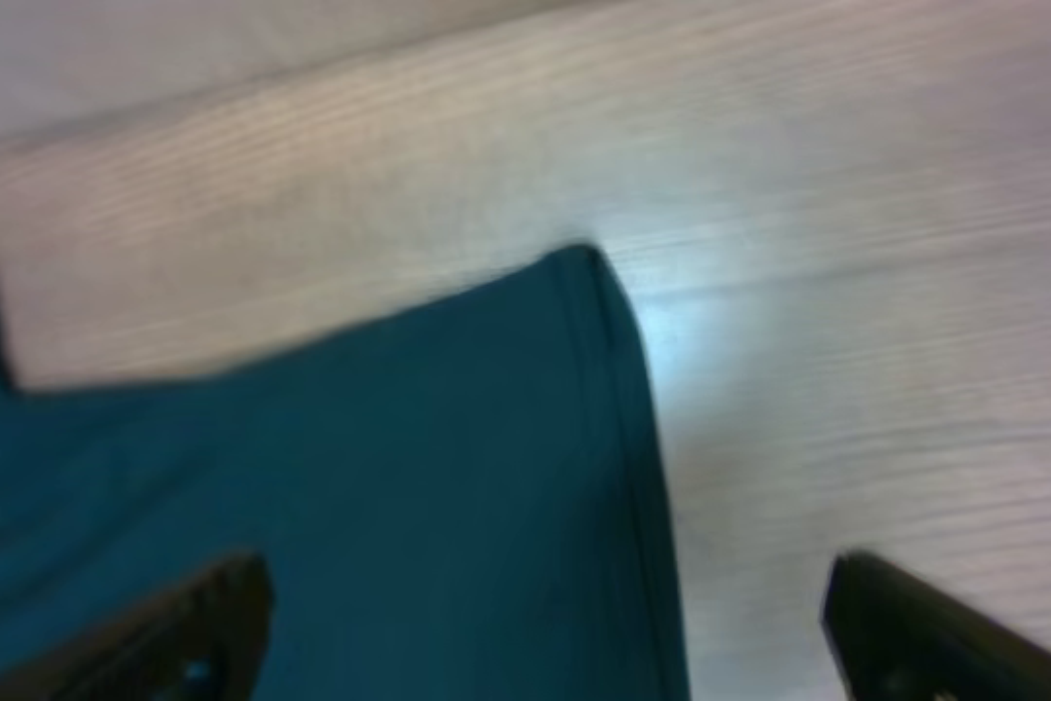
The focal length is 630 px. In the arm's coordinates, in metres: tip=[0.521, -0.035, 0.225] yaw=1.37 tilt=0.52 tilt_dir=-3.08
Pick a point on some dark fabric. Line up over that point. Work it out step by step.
Dark fabric: pixel (421, 456)
Spot straight below the gripper: (614, 450)
Error right in the picture ≈ -0.105 m
Error up in the picture ≈ -0.006 m
Picture right, in the arm's axes = (cos(yaw), sin(yaw)) = (cos(1.37), sin(1.37)) = (0.199, 0.980)
Picture up, in the arm's axes = (-sin(yaw), cos(yaw)) = (-0.980, 0.199)
Move = error right × picture right + error up × picture up = -0.105 × (0.199, 0.980) + (-0.006) × (-0.980, 0.199) = (-0.015, -0.104) m
New position = tip + move = (0.521, -0.035) + (-0.015, -0.104) = (0.506, -0.139) m
Distance to move = √((-0.015)² + (-0.104)²) = 0.105 m
Lined up to begin with (within 0.02 m)? 0.105 ≥ 0.02, so no
